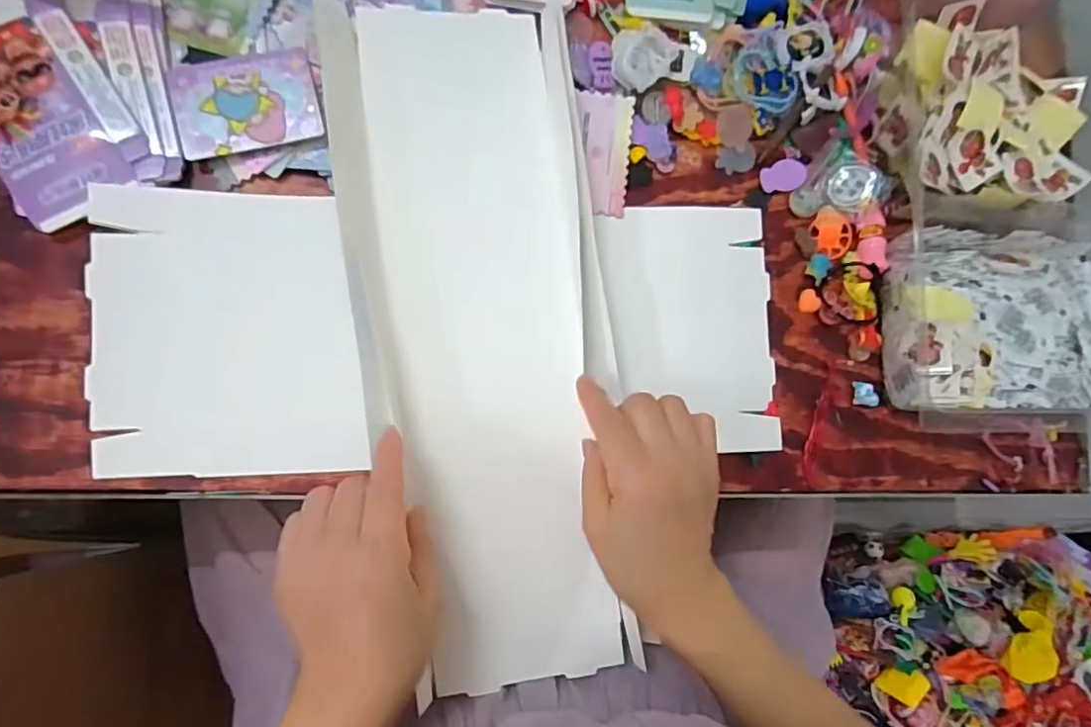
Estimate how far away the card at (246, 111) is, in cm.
37.6
